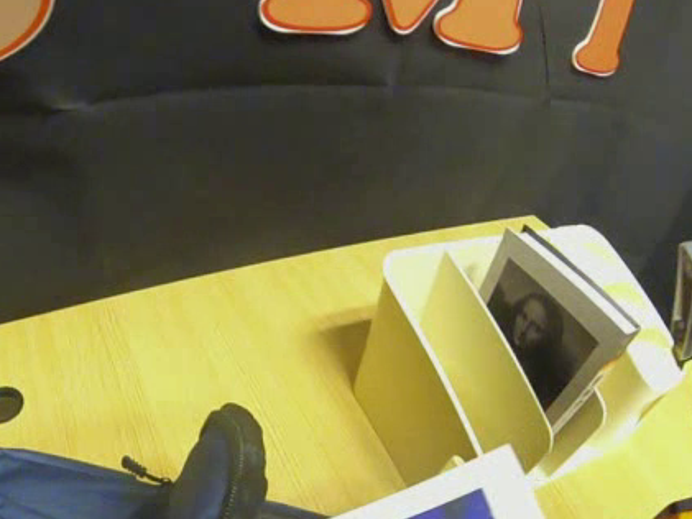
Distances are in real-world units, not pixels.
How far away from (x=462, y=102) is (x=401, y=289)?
0.320 m

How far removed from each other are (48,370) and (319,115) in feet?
1.584

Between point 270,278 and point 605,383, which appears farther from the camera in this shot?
point 270,278

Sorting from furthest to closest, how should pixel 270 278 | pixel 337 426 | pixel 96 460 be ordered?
pixel 270 278, pixel 337 426, pixel 96 460

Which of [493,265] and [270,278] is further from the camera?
[270,278]

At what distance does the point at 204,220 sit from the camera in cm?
65.2

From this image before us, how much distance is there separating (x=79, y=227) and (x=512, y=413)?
52.2cm

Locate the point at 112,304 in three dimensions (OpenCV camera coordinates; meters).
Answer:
(-0.315, 0.065, 0.662)

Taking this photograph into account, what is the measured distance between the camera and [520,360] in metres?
0.532

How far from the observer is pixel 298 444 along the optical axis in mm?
543

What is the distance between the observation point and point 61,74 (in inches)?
15.81

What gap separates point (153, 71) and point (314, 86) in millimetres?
185

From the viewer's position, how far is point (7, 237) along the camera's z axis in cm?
50.0

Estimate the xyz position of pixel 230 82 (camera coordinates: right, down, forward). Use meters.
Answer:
(-0.102, -0.210, 0.512)

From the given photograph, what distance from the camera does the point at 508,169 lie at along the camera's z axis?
855mm

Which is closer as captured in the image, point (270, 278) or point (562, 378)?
point (562, 378)

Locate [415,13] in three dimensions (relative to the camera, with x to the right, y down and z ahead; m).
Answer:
(0.103, -0.312, 0.536)

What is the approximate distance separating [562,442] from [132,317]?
0.568 meters

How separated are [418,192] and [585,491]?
0.538 metres

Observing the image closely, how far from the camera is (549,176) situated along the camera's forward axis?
2.990ft

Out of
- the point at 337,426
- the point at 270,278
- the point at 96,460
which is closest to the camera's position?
the point at 96,460

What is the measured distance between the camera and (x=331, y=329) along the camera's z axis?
0.703 m

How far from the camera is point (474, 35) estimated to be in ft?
1.937
